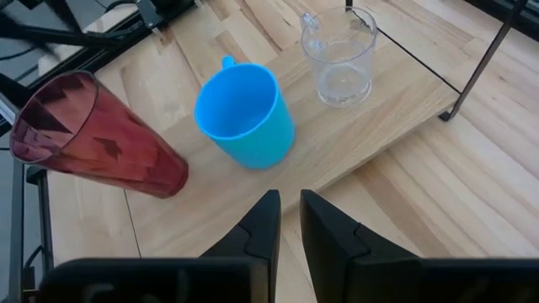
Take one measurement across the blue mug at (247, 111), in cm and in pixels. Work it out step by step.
Physical size ~ 11.2 cm
Edges: (207, 82), (291, 143)
Size in pixels = sqrt((291 - 207)**2 + (143 - 82)**2) = 104 px
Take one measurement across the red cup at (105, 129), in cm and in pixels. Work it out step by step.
Physical size ~ 8.0 cm
Edges: (93, 179), (114, 96)
Size in pixels = sqrt((114 - 93)**2 + (179 - 96)**2) = 86 px
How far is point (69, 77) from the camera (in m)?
0.25
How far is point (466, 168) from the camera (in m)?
0.30
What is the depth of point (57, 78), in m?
0.25
